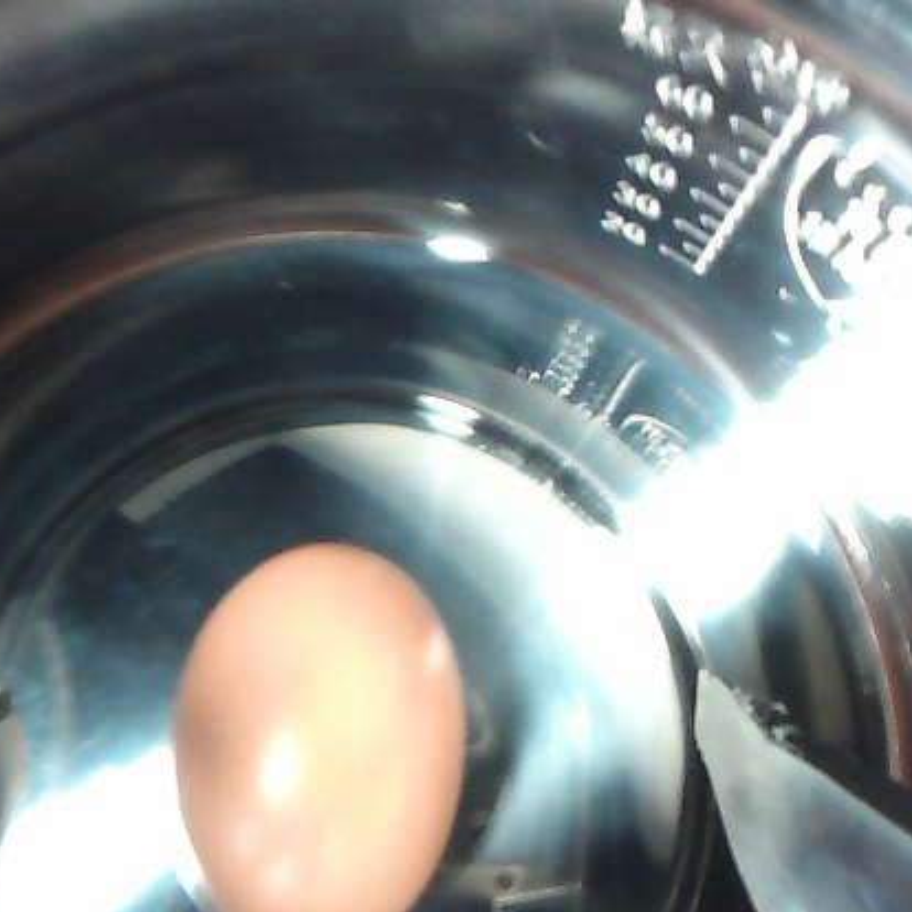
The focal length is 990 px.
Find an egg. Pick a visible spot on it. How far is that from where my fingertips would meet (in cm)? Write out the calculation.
Where the fingertips would meet: at (369, 717), depth: about 13.4 cm
Egg: at (313, 752), depth: about 12.5 cm
Forward = object depth - fingertip depth = 12.5 - 13.4 = -0.9 cm
Right of the fingertips: about -0.7 cm
Down from the fingertips: about 0.3 cm
Distance = sqrt(forward^2 + right^2 + down^2) = sqrt((-0.9)^2 + (-0.7)^2 + 0.3^2) = 1.2 cm
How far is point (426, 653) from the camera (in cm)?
13.2
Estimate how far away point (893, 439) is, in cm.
13.5
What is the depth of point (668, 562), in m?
0.190
